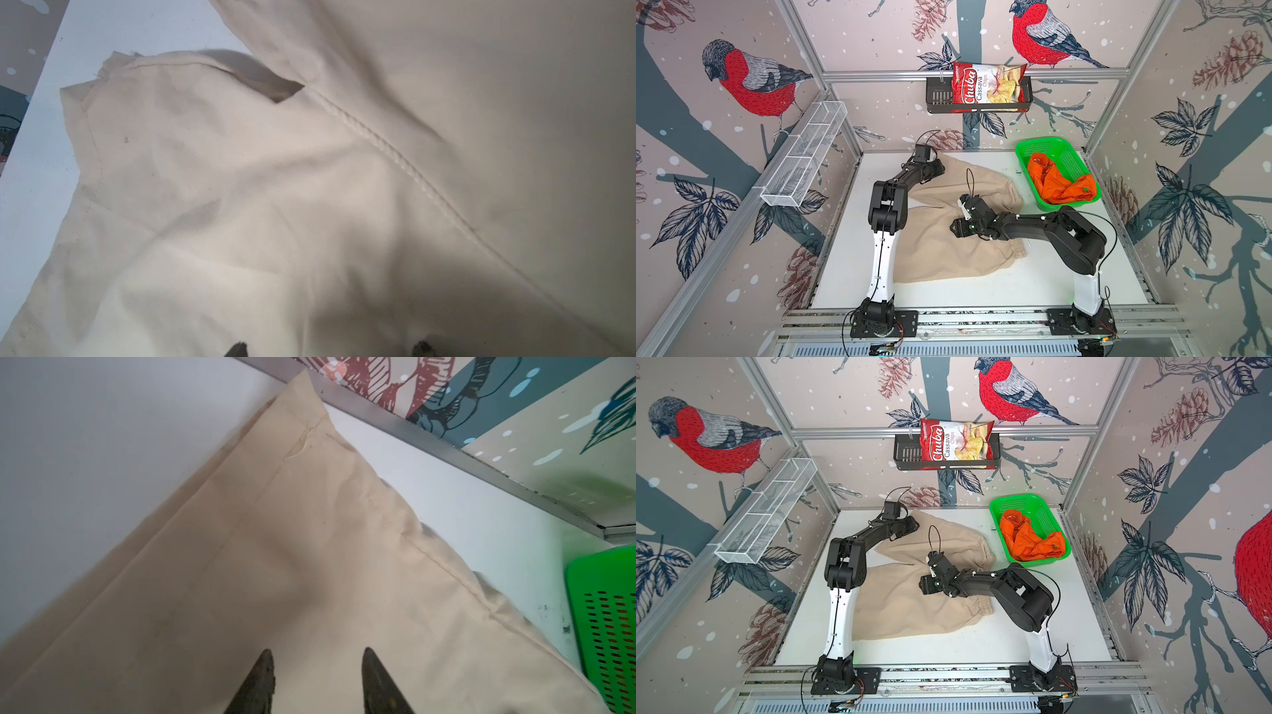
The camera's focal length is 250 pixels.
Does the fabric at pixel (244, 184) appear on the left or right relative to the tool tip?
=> Left
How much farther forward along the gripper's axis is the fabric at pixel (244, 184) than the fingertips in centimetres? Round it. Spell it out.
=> Six centimetres
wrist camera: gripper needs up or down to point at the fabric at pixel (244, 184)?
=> Up
